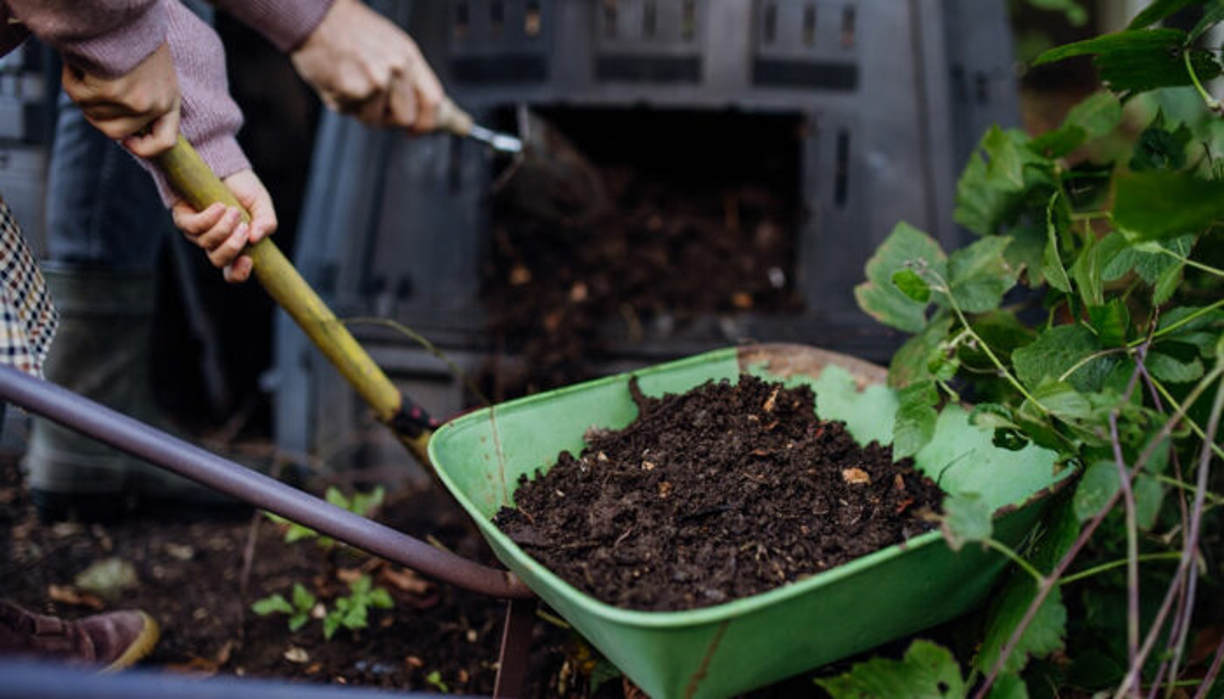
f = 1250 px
how long is the thing, the compost bin opening
Give it in m. Leave out the unit.
0.5
camera to the compost bin opening distance pls
Give it in m. Leave out the unit.
1.5
